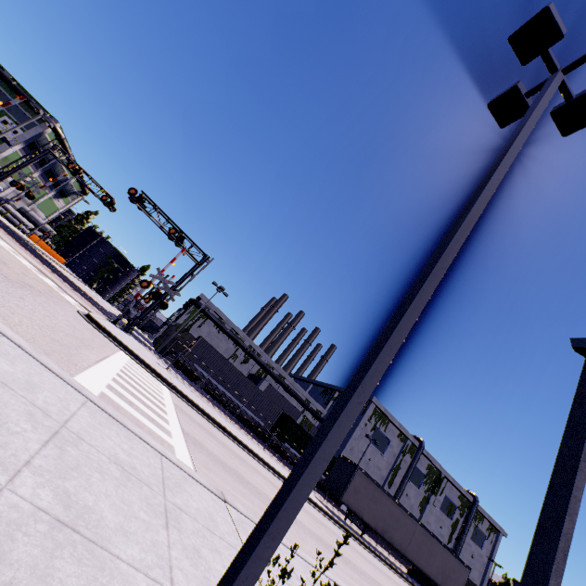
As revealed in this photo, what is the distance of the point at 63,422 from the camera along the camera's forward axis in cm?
286

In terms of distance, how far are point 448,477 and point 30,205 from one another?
296 ft

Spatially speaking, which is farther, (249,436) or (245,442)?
(249,436)

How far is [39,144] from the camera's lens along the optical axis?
45574 millimetres

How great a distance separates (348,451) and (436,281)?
157 feet

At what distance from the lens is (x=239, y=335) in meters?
49.6

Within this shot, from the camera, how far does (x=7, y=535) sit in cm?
144

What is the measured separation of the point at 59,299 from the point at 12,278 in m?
4.33

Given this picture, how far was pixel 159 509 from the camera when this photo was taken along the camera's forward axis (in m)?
2.80

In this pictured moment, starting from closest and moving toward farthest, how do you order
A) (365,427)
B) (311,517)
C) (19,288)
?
(19,288)
(311,517)
(365,427)

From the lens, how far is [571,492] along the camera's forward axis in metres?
3.82

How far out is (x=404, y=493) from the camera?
160 ft

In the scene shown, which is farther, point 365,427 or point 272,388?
point 365,427

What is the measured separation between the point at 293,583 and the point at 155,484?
2.20 m

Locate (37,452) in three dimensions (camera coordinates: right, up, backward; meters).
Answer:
(-1.87, -1.17, -2.16)

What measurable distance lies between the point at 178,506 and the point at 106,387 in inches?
167

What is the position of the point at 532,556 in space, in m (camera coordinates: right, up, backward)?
(2.95, -3.26, -3.64)

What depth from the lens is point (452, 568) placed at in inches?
987

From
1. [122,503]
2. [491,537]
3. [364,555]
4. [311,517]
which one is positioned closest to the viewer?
[122,503]

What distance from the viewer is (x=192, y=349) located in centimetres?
3010

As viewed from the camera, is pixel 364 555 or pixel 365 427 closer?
pixel 364 555

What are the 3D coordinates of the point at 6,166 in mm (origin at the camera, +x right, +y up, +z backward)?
(-26893, 11840, -27980)

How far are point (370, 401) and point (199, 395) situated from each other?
31.7m
